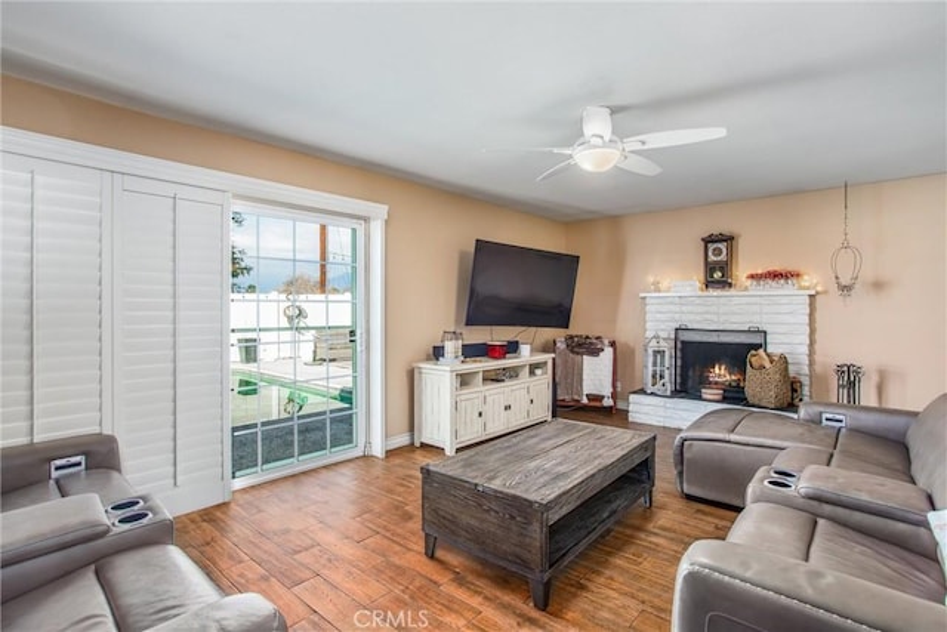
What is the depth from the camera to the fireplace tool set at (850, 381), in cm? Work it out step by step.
Opposite edges: (848, 363), (848, 404)
Physical span parallel to the image plane ≈ 38.7 cm
Span in pixels = 404 - 363 = 41 px
Focal length ≈ 460 px
Depth = focal length * physical span / span in pixels = 460 * 38.7 / 41 = 434.2 cm
